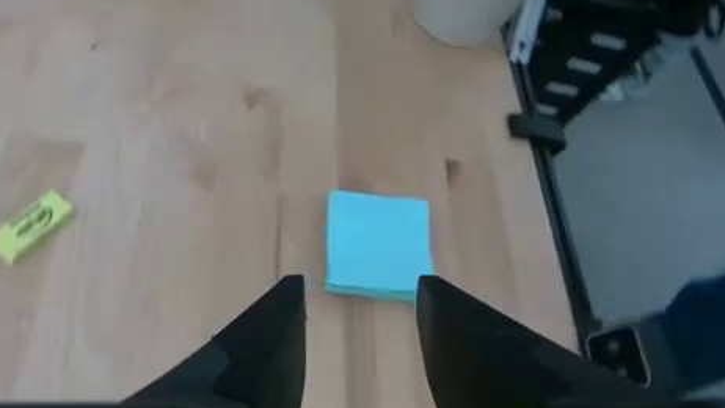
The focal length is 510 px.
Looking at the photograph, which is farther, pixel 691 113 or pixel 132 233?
pixel 691 113

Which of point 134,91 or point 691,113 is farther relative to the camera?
point 691,113

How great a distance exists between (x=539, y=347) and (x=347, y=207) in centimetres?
30.1

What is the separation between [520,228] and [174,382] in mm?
399

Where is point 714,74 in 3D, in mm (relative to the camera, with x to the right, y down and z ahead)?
(1610, -594, 2477)

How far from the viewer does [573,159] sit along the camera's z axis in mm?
1869

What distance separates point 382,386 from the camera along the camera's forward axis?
32.5 centimetres

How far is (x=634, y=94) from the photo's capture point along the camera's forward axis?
2.192 m

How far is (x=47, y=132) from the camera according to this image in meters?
0.336

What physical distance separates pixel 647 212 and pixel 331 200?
1796mm

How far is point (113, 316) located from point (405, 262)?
193mm

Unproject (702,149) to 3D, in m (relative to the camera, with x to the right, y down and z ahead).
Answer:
(1.351, -0.216, 2.147)

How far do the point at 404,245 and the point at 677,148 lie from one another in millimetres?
2122

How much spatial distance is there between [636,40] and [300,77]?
0.463m

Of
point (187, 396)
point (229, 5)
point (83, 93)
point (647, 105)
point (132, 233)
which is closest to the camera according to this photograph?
point (187, 396)

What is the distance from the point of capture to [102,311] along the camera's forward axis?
0.953 ft

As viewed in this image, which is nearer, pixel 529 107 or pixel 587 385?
pixel 587 385

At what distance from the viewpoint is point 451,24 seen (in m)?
0.504

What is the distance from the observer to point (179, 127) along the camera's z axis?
0.372m

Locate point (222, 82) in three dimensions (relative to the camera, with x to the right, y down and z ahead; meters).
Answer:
(-0.115, -0.099, 0.406)

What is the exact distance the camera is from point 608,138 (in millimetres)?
1994

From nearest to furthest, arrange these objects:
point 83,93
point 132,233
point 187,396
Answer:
point 187,396 < point 132,233 < point 83,93

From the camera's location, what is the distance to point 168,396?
5.7 centimetres
